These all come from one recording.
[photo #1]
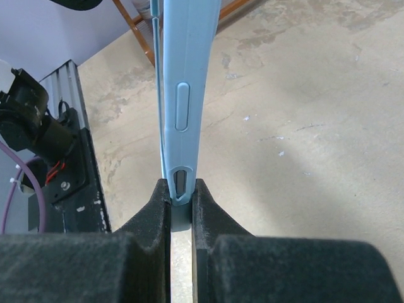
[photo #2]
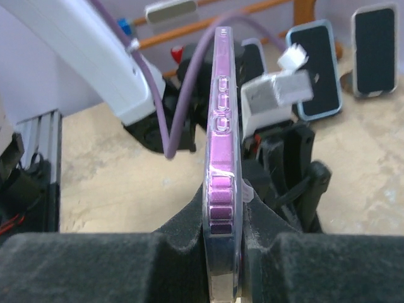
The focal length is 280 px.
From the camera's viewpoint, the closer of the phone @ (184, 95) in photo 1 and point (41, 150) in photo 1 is the phone @ (184, 95) in photo 1.
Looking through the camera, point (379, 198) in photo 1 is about 26 centimetres away.
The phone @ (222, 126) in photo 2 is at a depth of 9 centimetres.
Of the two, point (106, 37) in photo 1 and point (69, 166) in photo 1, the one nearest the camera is point (69, 166) in photo 1.
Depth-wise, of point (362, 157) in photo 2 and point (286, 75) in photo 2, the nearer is point (286, 75) in photo 2.
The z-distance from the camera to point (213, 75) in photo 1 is 43 centimetres.
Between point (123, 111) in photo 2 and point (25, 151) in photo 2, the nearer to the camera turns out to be point (123, 111) in photo 2.
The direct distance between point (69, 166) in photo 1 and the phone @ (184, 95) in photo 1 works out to 41 centimetres.
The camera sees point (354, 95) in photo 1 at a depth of 32 centimetres.
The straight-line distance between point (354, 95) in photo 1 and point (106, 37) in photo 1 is 55 centimetres.
